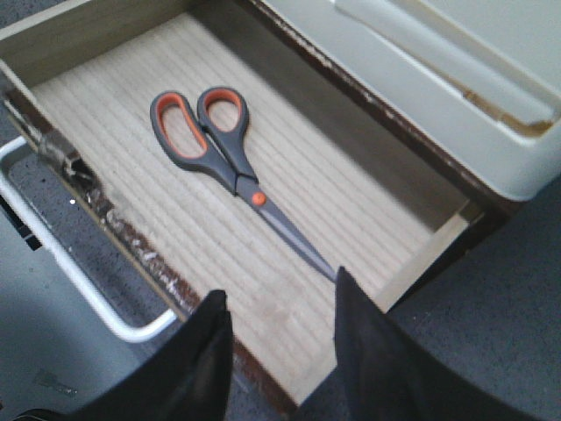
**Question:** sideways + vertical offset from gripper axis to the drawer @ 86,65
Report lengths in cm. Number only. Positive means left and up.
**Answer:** [16.0, 4.9]

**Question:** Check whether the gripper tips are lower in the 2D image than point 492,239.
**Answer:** yes

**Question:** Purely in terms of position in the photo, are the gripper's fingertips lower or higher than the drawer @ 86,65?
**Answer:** lower

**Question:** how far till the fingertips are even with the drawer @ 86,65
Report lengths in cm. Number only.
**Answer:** 27.0

